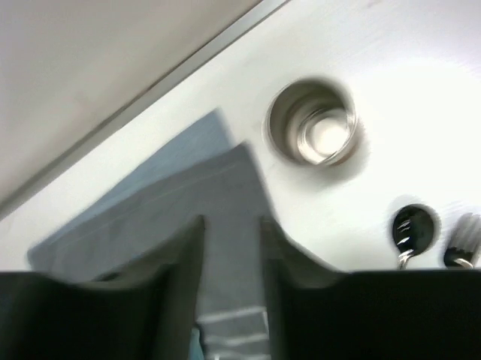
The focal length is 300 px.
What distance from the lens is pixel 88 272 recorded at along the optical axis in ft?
1.630

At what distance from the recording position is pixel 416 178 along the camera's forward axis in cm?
28.5

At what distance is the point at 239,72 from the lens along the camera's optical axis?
37.8 cm

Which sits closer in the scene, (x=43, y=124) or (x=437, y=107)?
(x=437, y=107)

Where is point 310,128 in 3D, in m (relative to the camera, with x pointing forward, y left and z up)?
(0.332, -0.077, 0.060)

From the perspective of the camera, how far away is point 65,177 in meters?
0.546

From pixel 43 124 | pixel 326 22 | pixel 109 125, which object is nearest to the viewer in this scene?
pixel 326 22

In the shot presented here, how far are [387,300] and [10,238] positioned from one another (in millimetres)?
793

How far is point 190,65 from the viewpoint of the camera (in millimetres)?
420

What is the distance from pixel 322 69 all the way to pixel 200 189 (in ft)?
0.683

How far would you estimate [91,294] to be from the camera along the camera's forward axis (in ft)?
0.139

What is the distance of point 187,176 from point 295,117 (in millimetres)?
181

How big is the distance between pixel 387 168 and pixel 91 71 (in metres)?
0.375

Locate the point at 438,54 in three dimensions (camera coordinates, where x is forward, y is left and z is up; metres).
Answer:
(0.279, -0.187, 0.121)

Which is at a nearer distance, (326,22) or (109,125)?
(326,22)

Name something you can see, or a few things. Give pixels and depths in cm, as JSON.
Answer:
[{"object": "cup", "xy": [315, 124], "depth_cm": 32.9}]

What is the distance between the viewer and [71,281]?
0.514 m

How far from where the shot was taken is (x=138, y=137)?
1.505 ft
